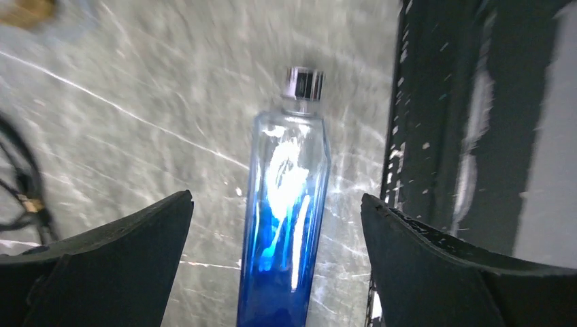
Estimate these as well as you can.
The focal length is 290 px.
What is the distance between the camera and the spot at pixel [150, 287]? A rough figure will do. Spell it out.
=> ten centimetres
What is the distance between the camera and the spot at pixel [533, 135]? A rough figure will do. Spell it out.
=> twenty-four centimetres
What is the distance between the camera and the spot at pixel [482, 129]? A rough figure will do. Spell it out.
=> twenty-four centimetres
